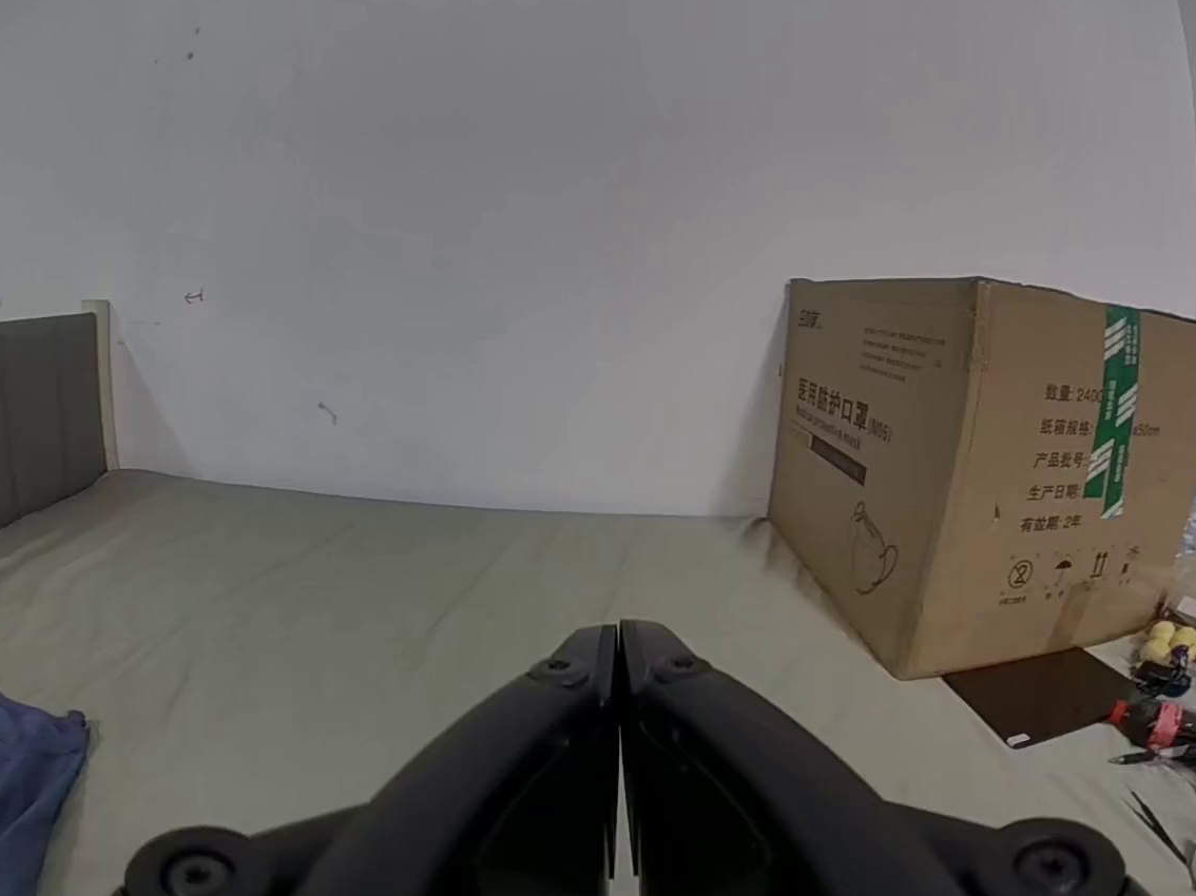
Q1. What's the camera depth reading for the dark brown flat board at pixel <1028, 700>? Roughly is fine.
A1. Roughly 0.56 meters.

